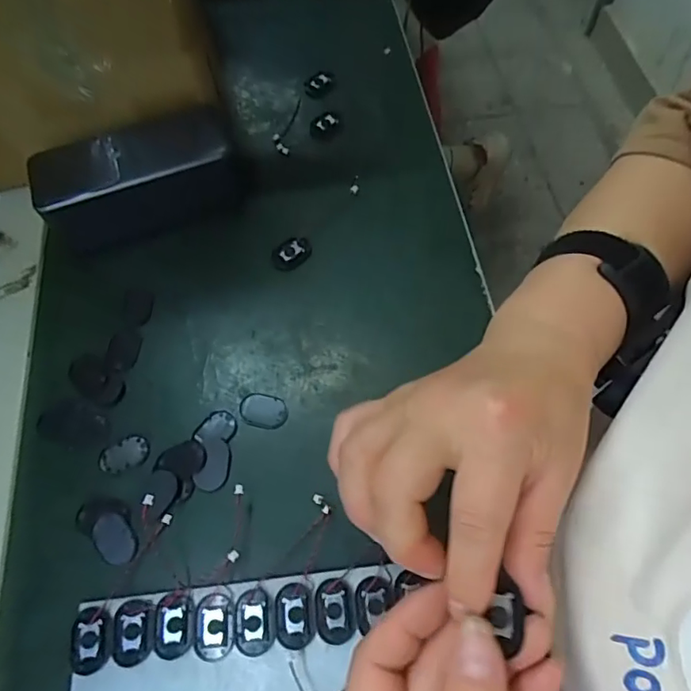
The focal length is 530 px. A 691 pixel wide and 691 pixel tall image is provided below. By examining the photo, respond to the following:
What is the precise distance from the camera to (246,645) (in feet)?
0.83

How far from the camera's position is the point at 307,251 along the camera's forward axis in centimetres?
36.1

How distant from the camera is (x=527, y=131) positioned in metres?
1.50

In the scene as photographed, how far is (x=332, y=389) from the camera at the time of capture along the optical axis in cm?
31.6

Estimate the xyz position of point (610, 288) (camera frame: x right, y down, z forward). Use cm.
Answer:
(12.5, -2.7, 24.9)

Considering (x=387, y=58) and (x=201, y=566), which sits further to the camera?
(x=387, y=58)

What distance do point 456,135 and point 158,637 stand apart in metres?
1.49

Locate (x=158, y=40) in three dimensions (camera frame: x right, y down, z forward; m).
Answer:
(-0.116, -0.190, 0.327)

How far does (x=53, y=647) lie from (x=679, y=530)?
285mm

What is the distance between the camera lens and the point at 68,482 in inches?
11.61

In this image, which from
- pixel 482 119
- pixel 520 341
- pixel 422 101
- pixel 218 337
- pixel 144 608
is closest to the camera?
pixel 520 341

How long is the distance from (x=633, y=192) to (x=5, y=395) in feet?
1.26

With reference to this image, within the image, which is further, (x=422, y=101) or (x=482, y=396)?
(x=422, y=101)

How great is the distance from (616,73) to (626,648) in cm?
164.9

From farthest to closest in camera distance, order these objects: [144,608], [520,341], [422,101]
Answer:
1. [422,101]
2. [144,608]
3. [520,341]

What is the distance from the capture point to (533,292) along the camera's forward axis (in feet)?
0.85

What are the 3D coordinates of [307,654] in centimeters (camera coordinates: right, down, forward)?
(-1.8, 14.8, 25.1)

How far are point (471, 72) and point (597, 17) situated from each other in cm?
43.5

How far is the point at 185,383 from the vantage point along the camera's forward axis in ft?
1.06

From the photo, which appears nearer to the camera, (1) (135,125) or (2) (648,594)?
(2) (648,594)

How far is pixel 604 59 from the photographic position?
1.52 m

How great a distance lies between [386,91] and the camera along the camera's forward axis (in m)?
0.44

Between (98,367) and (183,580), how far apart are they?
14.2 cm
